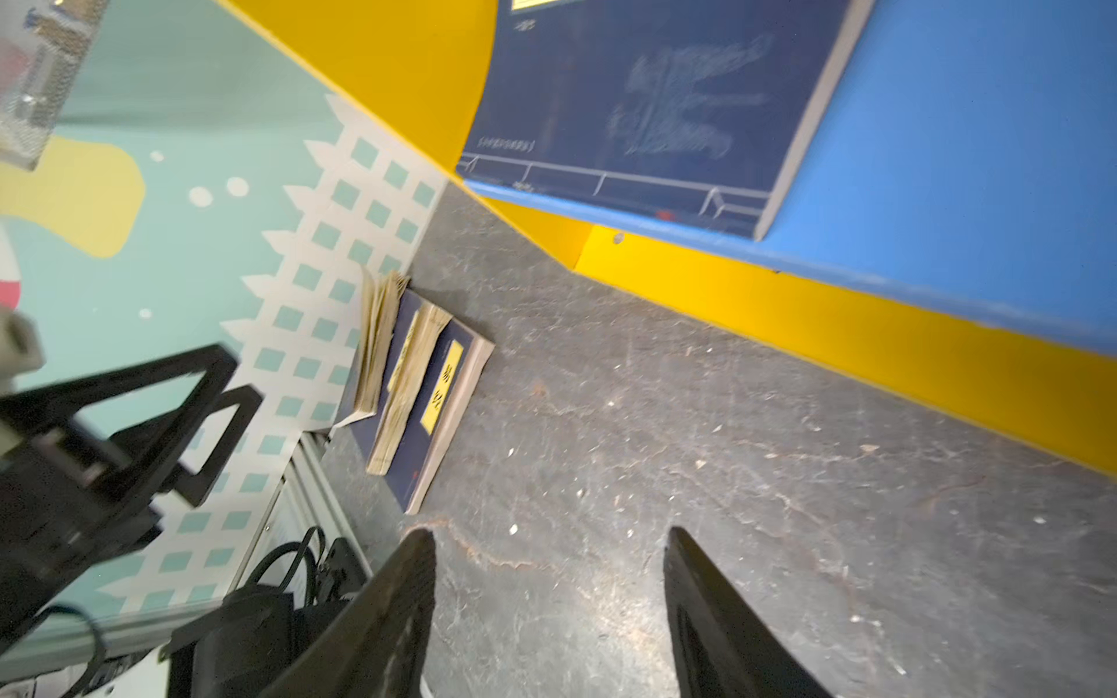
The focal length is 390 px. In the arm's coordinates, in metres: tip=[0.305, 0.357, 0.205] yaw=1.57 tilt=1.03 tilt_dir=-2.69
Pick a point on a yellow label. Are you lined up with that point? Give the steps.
Yellow label: at (432, 410)
Going straight down, the gripper lands at: (733, 531)
Gap right in the picture: about -0.278 m
Gap up in the picture: about 0.107 m
Picture right, in the arm's axes = (cos(yaw), sin(yaw)) = (cos(1.57), sin(1.57)) = (0.001, 1.000)
Picture up, in the arm's axes = (-sin(yaw), cos(yaw)) = (-1.000, 0.001)
Move = gap right * picture right + gap up * picture up = -0.278 * (0.001, 1.000) + 0.107 * (-1.000, 0.001) = (-0.107, -0.278) m
Target = tip + move = (0.305, 0.357) + (-0.107, -0.278) = (0.198, 0.079) m
Distance to move = sqrt((-0.107)^2 + (-0.278)^2) = 0.298 m
Lined up (within 0.02 m)? 0.298 >= 0.02, so no
